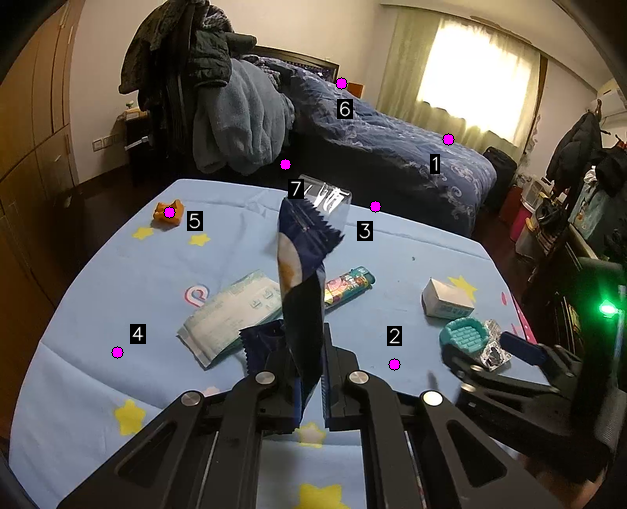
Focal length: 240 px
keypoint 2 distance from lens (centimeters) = 18
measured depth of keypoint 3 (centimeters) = 66
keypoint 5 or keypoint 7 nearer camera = keypoint 5
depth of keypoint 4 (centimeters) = 13
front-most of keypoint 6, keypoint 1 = keypoint 1
